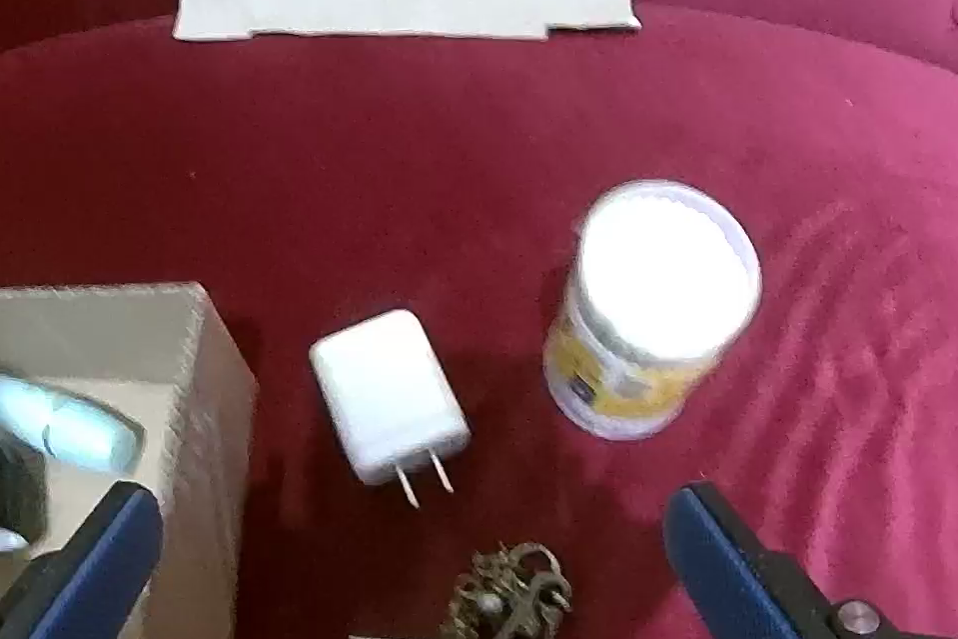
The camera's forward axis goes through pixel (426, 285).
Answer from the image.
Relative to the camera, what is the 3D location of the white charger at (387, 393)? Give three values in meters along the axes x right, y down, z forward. (-0.010, 0.028, 0.209)
